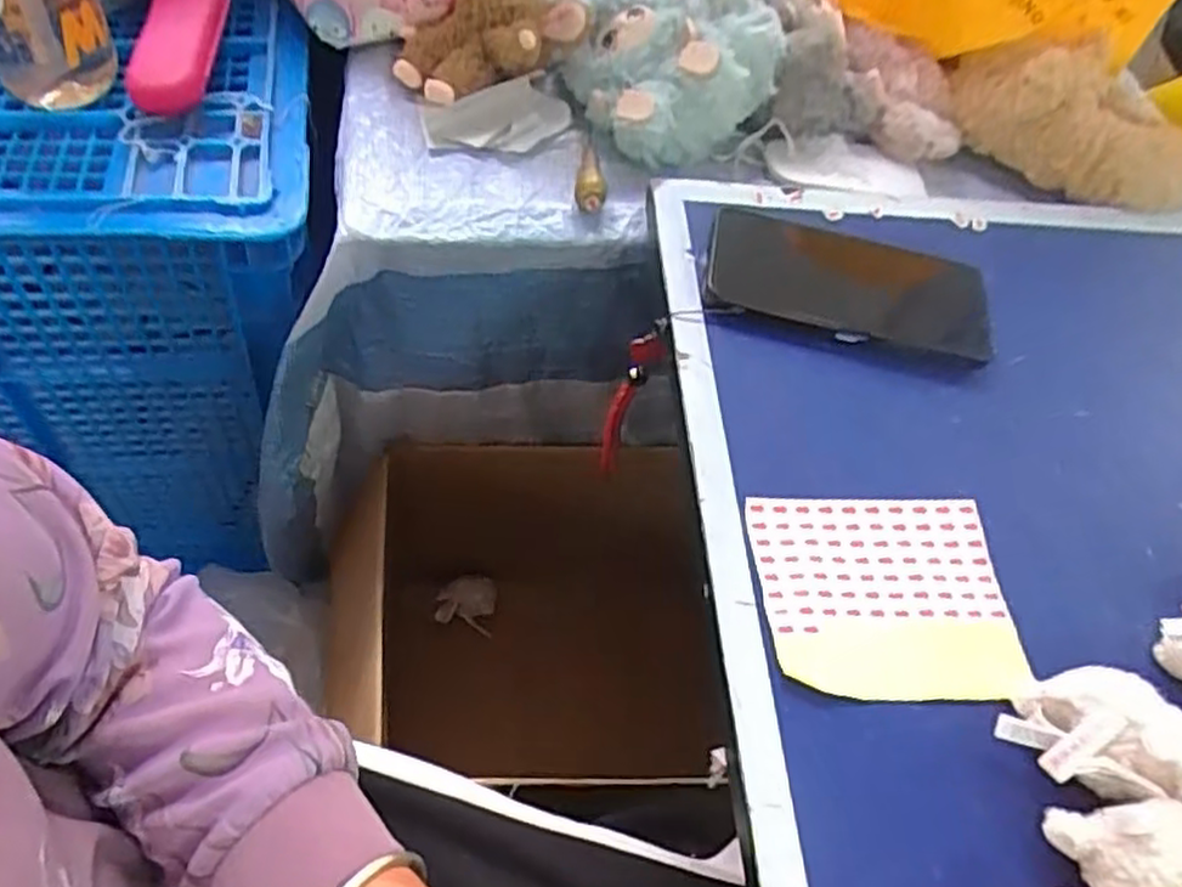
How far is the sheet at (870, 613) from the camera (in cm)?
39.7
